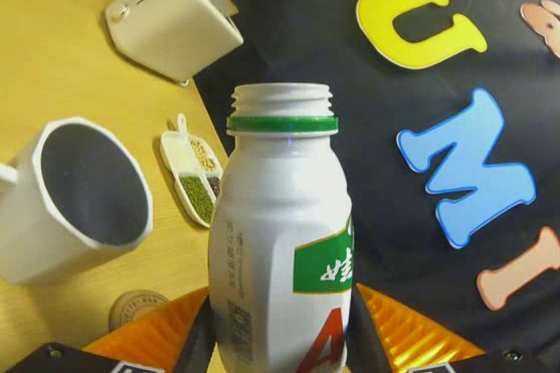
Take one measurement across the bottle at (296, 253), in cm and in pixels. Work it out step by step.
Real span: about 4.7 cm
Edges: (208, 253), (352, 253)
Apparent span = 352 - 208 = 144 px
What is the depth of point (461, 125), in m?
0.662
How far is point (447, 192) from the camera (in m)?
0.661
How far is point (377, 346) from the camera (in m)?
0.088
